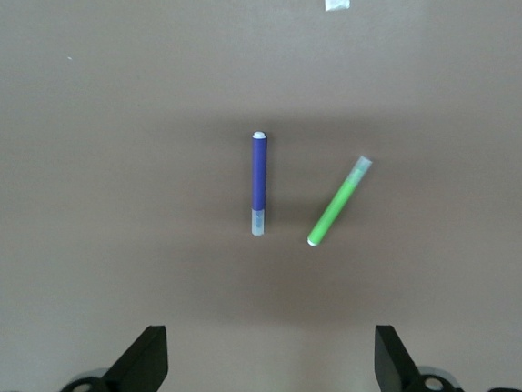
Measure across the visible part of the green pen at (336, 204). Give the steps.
Physical span ≈ 13.0 cm
Edges: (310, 244), (367, 158)
Apparent span = √((367 − 310)² + (244 − 158)²) = 103 px
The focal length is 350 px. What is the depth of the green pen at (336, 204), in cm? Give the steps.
Distance = focal length × physical span / apparent span = 350 × 13.0 / 103 = 44.2 cm
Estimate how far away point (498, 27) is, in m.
0.362
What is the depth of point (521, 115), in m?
0.393
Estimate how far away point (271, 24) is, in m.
0.371
